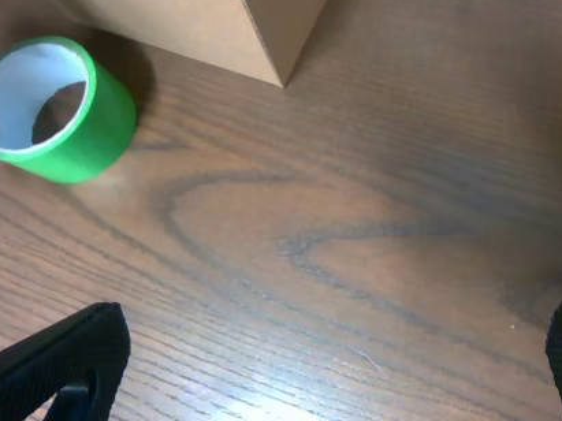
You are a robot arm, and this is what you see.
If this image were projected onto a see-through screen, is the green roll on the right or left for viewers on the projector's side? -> left
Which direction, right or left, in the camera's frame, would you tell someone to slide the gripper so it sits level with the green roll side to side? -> left
